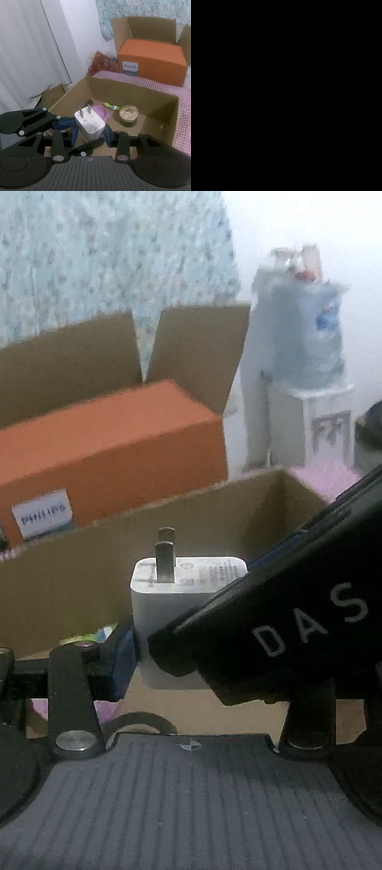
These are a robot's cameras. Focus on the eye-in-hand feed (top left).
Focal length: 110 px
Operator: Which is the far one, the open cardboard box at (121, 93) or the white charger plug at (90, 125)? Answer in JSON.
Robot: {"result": "open cardboard box"}
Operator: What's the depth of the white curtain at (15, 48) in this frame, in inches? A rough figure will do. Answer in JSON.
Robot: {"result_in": 30}
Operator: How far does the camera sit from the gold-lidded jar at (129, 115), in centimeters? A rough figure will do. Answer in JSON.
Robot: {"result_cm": 29}
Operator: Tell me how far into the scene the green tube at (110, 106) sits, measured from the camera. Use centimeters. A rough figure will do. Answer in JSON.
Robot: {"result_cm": 37}
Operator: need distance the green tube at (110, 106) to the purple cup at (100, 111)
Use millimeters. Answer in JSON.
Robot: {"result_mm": 39}
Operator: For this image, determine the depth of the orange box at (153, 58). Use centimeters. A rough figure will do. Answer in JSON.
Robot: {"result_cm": 49}
